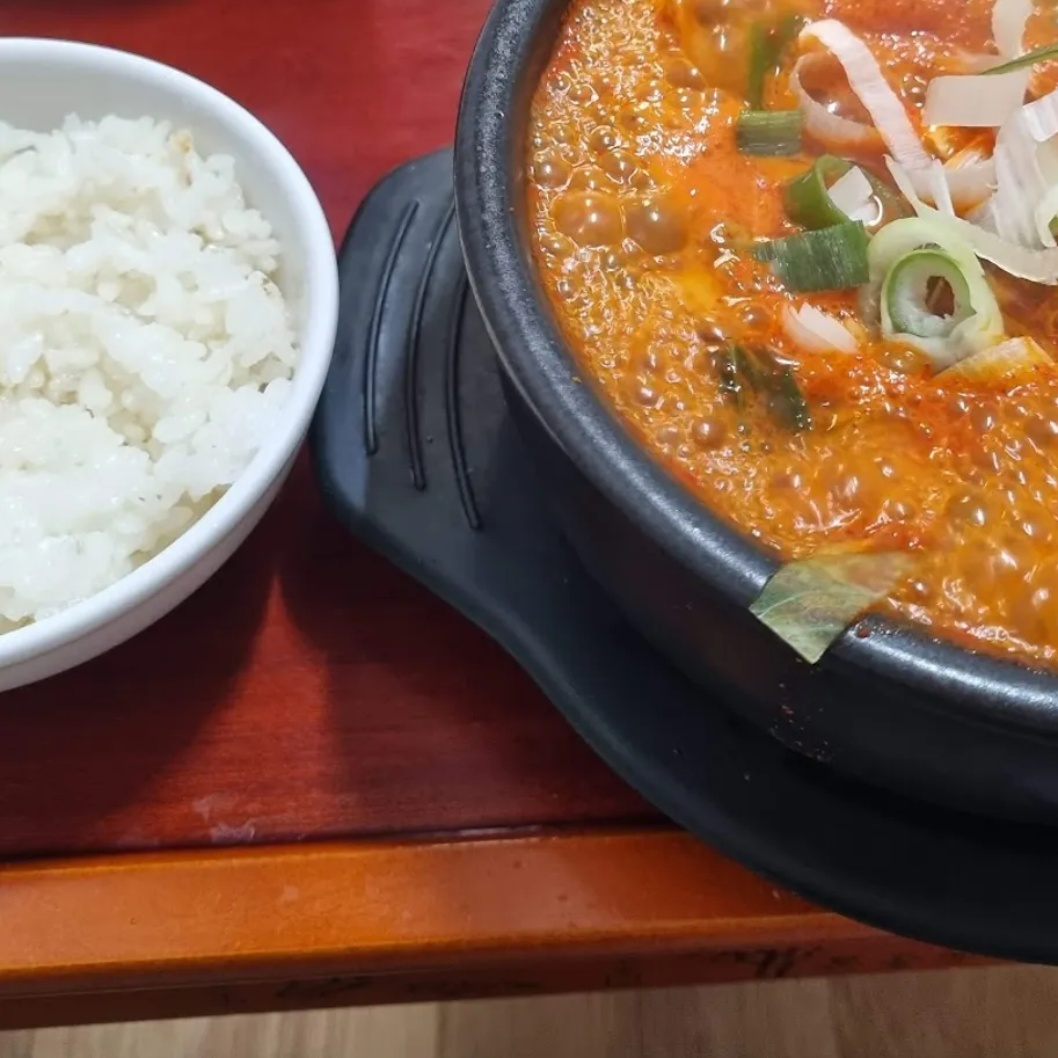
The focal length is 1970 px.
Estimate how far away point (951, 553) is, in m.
0.303
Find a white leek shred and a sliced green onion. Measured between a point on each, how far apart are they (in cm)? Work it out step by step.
White leek shred: pixel (998, 245), depth ≈ 33.7 cm
Sliced green onion: pixel (919, 279), depth ≈ 33.1 cm
Offset in the image plane ≈ 1.6 cm
Depth offset = 33.7 − 33.1 = 0.6 cm
Distance = √(offset in the image plane² + depth offset²) = √(1.6² + 0.6²) = 1.7 cm
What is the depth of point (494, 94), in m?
0.337
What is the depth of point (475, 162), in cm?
32.9
